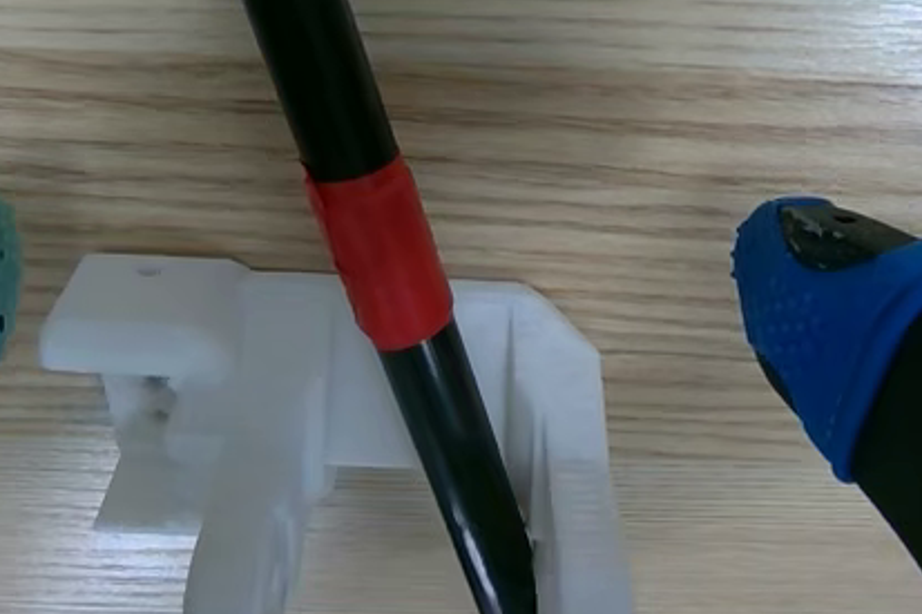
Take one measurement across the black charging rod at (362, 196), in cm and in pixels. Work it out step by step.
Physical size ≈ 1.3 cm
Endpoints: (318, 213), (412, 178)
Apparent size = √((412 - 318)² + (213 - 178)²) = 100 px
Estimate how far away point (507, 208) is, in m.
0.149
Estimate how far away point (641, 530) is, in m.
0.194
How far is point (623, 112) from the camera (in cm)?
14.0
